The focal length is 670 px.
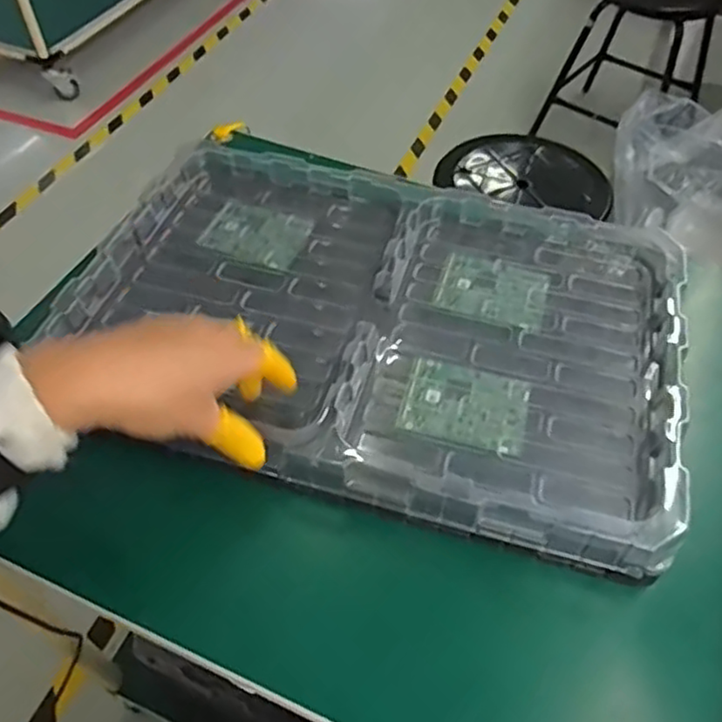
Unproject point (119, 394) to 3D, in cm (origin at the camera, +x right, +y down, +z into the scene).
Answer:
(-12.9, 1.8, 35.5)

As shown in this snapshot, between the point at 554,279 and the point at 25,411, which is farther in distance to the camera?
the point at 554,279

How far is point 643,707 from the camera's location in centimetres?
50.7

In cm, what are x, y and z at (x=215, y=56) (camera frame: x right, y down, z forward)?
(-47.7, -100.1, 218.5)

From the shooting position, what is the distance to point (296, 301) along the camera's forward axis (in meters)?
0.553

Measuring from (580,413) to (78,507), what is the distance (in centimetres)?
35.3

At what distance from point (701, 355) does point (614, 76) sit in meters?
1.689

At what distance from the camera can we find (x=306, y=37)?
2311mm

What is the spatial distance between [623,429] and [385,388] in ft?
0.570

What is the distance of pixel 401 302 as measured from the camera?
55.1cm

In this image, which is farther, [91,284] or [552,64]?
[552,64]

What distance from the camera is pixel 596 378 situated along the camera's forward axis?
0.507 m

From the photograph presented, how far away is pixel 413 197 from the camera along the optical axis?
61.9cm

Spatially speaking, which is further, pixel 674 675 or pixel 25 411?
pixel 674 675

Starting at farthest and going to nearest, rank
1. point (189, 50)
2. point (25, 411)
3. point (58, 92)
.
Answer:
point (189, 50) → point (58, 92) → point (25, 411)

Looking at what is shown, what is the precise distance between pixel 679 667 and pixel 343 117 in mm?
2104

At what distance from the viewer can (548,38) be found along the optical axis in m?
2.257

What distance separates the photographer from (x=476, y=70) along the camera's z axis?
213.7 cm

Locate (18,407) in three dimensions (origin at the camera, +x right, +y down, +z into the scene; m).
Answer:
(-0.169, 0.023, 0.328)

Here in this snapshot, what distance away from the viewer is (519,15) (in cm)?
232.1

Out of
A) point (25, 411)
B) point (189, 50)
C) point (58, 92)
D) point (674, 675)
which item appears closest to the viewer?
point (25, 411)

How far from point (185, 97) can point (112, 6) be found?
0.405 meters

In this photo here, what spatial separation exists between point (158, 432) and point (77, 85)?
197.4 cm
